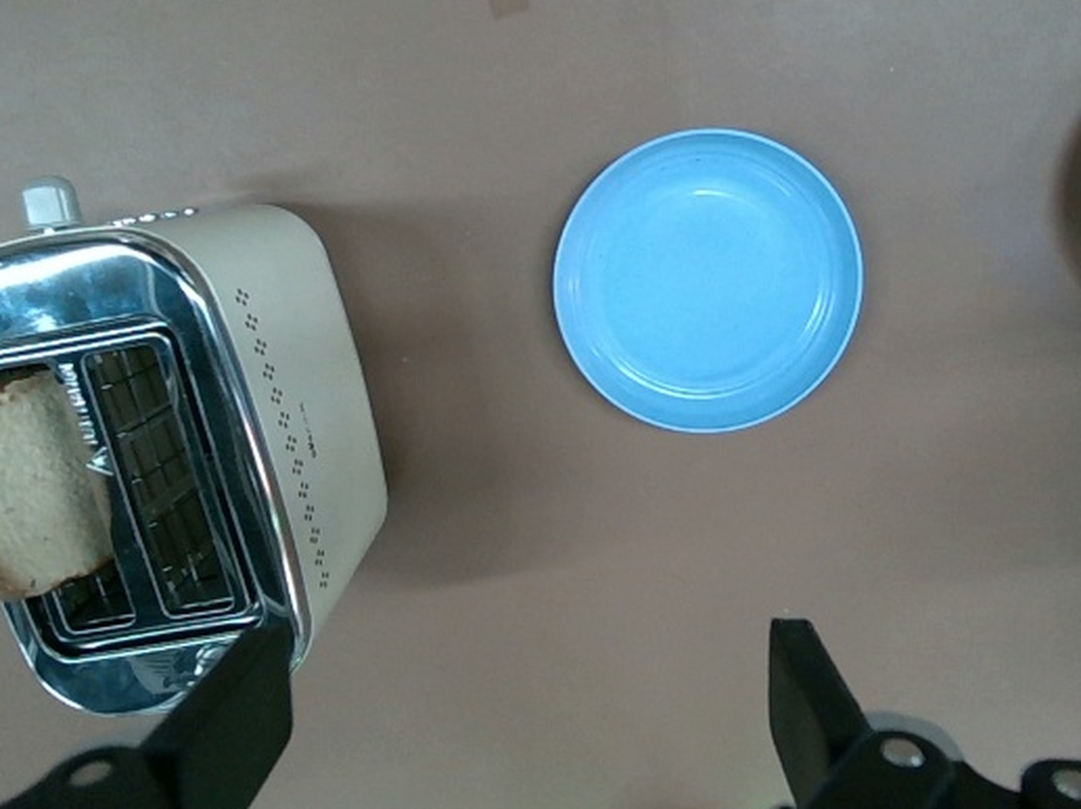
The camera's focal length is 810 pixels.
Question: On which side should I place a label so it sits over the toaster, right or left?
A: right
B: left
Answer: B

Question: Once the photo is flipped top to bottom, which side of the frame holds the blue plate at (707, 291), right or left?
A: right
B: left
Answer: A

